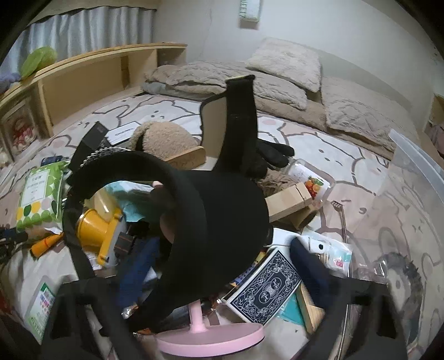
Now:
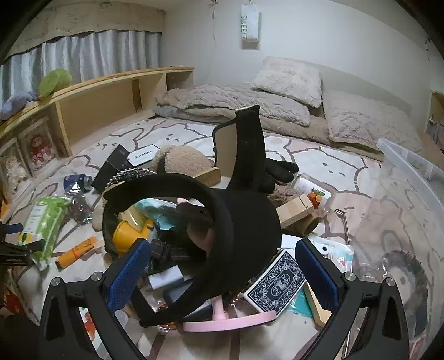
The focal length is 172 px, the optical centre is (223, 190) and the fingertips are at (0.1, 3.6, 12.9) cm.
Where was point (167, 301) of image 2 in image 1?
[138, 305]
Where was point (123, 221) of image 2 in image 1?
[90, 209]
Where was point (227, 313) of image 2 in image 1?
[208, 319]
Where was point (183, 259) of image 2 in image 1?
[154, 257]
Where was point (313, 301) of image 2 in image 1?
[306, 306]
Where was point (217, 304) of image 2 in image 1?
[194, 313]
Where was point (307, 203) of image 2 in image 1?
[304, 194]
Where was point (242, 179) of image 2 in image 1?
[228, 161]
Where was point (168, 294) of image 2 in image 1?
[139, 297]
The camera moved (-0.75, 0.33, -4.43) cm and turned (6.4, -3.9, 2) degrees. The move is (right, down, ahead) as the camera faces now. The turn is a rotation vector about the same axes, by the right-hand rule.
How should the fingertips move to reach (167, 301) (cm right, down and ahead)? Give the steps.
Match in image 1: (138, 305)
Lens distortion: too large to triangulate
Depth by eye ≈ 17.2 cm
Right of the camera ≈ -6.9 cm
Down from the camera ≈ 13.8 cm
From the fingertips = (right, down, depth) − fingertips = (-6.9, 13.8, 17.2) − (0.1, 3.6, 12.9) = (-7.0, 10.2, 4.3) cm
Between the fingers? no
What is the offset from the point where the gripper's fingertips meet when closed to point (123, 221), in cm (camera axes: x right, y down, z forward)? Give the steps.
Match in image 1: (90, 209)
Lens distortion: too large to triangulate
Depth by eye ≈ 20.8 cm
Right of the camera ≈ -14.0 cm
Down from the camera ≈ 4.3 cm
From the fingertips = (right, down, depth) − fingertips = (-14.0, 4.3, 20.8) − (0.1, 3.6, 12.9) = (-14.1, 0.7, 7.9) cm
Between the fingers? no
